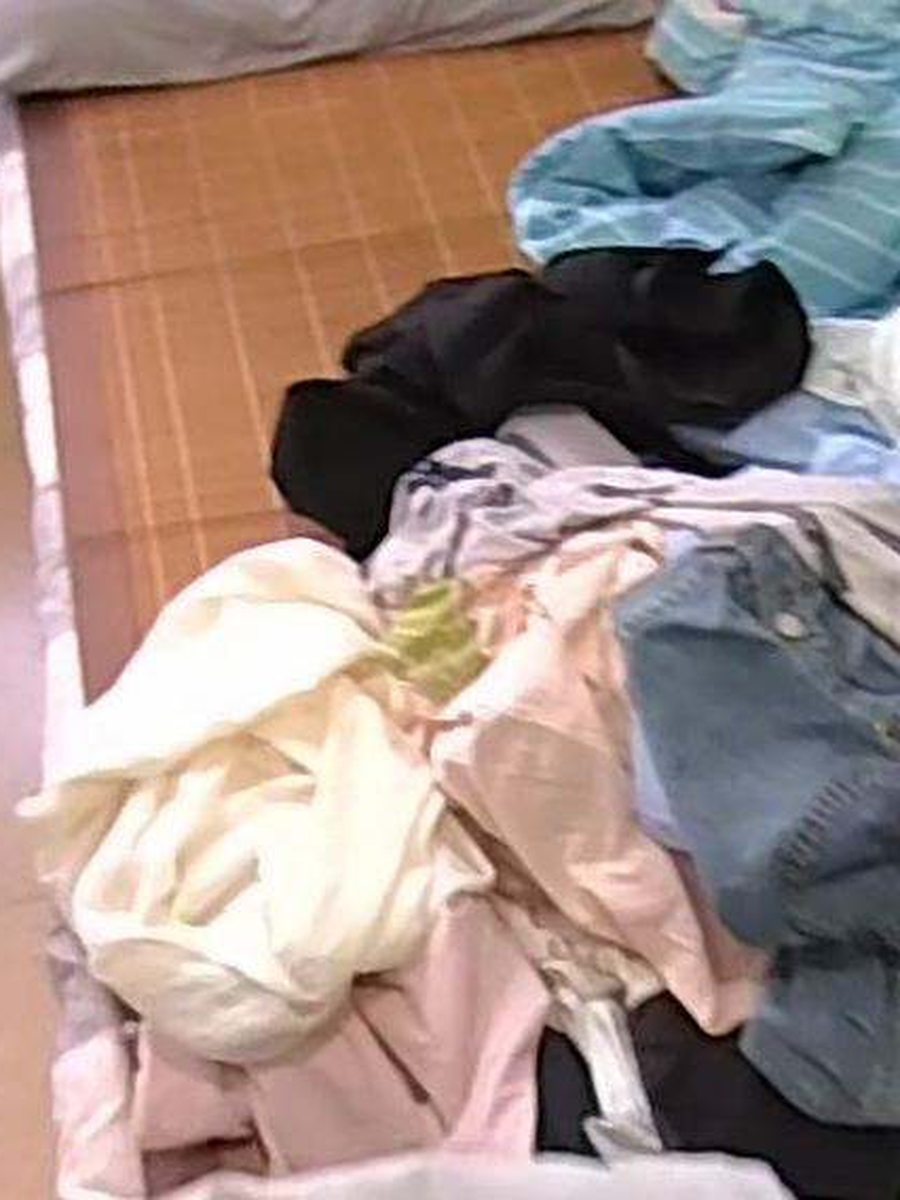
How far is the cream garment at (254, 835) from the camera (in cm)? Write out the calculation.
Edge pixels: (187, 586), (387, 972)
Physical span ~ 26.8 cm
Apparent span = sqrt((387 - 187)**2 + (972 - 586)**2) = 435 px
Focal length ~ 1520 px
Depth = focal length * physical span / apparent span = 1520 * 26.8 / 435 = 93.6 cm
